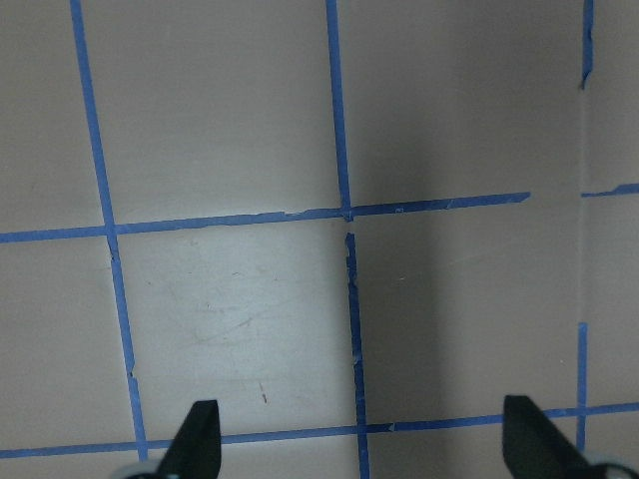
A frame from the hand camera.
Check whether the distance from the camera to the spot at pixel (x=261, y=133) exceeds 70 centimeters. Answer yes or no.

No.

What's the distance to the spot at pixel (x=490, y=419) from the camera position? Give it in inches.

20.0 inches.

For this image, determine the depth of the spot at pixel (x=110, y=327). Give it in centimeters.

48.5 centimeters.

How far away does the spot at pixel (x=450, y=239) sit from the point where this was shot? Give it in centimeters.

47.5 centimeters.

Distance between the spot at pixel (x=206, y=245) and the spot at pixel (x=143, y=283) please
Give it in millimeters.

77 millimeters.

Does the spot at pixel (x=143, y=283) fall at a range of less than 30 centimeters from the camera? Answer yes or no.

No.

